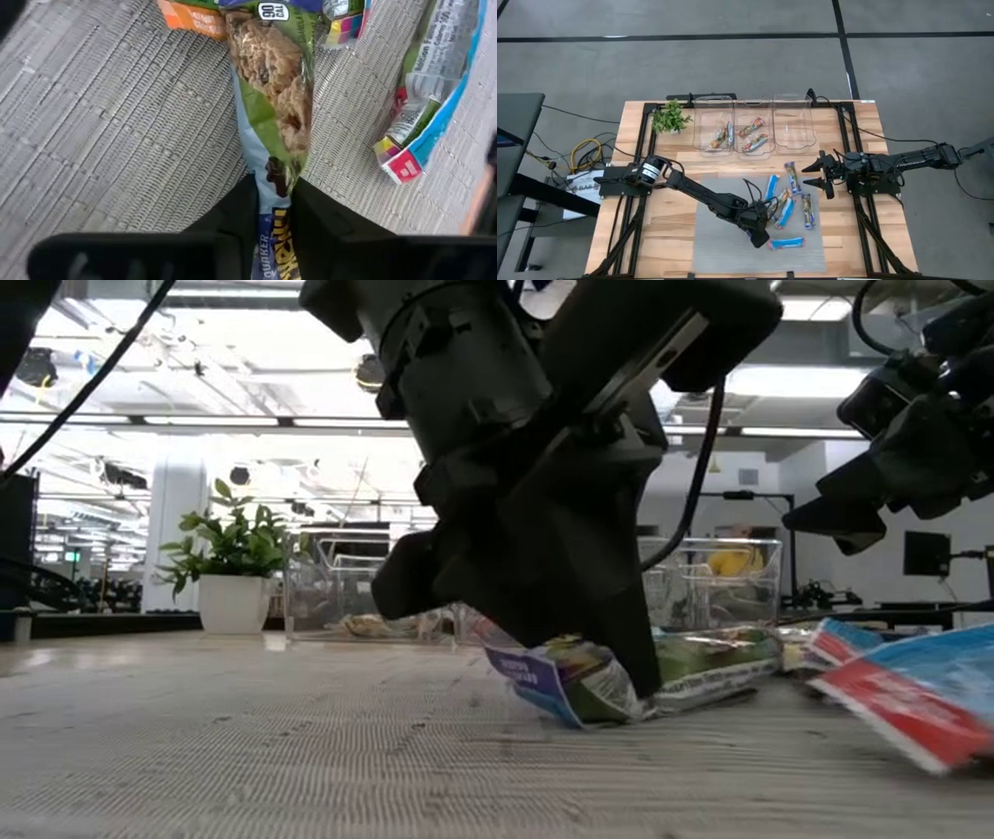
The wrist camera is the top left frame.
Query: what is distance of the multicoloured green bar at column 267, row 101 to the camera
Report lengths in metres.
Result: about 0.089 m
Query: Is the surface at column 445, row 199 or the surface at column 17, row 43 the nearer one?
Result: the surface at column 17, row 43
Query: Tell me how far into the scene the surface at column 350, row 199 sits, measured from the camera. Report lengths in metres.
Result: about 0.136 m
Query: For this image, determine the depth of the surface at column 363, row 146. Report lengths in metres.
Result: about 0.136 m
Query: How far does the camera sit from the surface at column 117, row 187, in metres?
Result: about 0.096 m
Query: Camera-to-surface at column 174, row 191 range, in metres?
Result: about 0.104 m
Query: Where along the depth axis is the surface at column 146, row 51, counting from the camera, in metres?
Result: about 0.095 m
